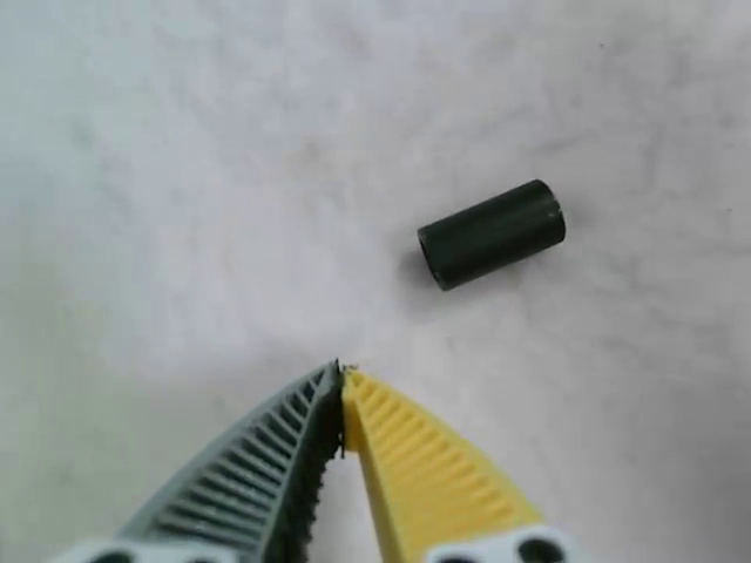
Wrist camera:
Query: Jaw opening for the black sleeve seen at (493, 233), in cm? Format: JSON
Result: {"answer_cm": 1.7}
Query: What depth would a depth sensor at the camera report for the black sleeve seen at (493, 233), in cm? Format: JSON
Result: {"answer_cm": 13.3}
